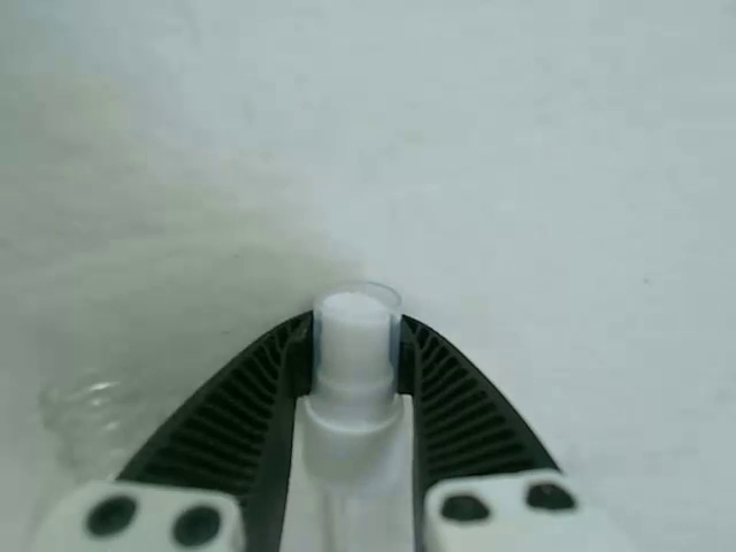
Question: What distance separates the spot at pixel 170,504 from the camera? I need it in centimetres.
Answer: 7.6cm.

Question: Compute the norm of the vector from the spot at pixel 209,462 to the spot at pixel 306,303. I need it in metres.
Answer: 0.064m.

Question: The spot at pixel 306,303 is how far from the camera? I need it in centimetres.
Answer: 14.9cm.

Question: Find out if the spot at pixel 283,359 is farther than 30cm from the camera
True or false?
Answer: False.

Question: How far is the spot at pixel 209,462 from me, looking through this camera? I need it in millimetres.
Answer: 90mm.

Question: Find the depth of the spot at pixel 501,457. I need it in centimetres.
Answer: 9.1cm.

